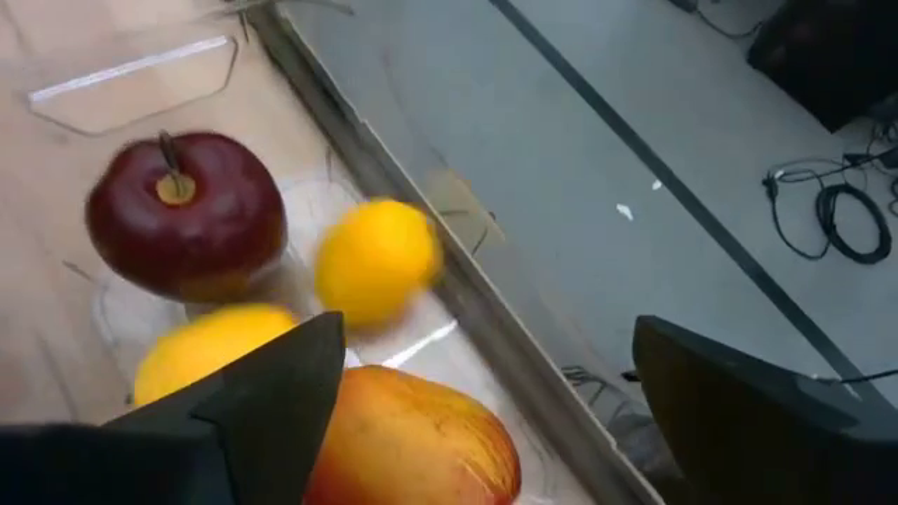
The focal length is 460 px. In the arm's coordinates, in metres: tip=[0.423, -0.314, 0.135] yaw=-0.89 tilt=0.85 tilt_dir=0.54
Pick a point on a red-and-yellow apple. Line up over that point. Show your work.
Red-and-yellow apple: at (407, 435)
Where the gripper would land: (448, 389)
Gap right in the image ≈ -0.015 m
Gap up in the image ≈ -0.017 m
Image right, in the arm's axes = (cos(yaw), sin(yaw)) = (cos(-0.89), sin(-0.89)) = (0.629, -0.777)
Image up, in the arm's axes = (-sin(yaw), cos(yaw)) = (0.777, 0.629)
Move = gap right · image right + gap up · image up = -0.015 · (0.629, -0.777) + (-0.017) · (0.777, 0.629) = (-0.023, 0.001) m
Target = tip + move = (0.423, -0.314) + (-0.023, 0.001) = (0.400, -0.313) m
Distance to move = √((-0.023)² + 0.001²) = 0.023 m
Already lined up (within 0.02 m)? 0.023 ≥ 0.02, so no
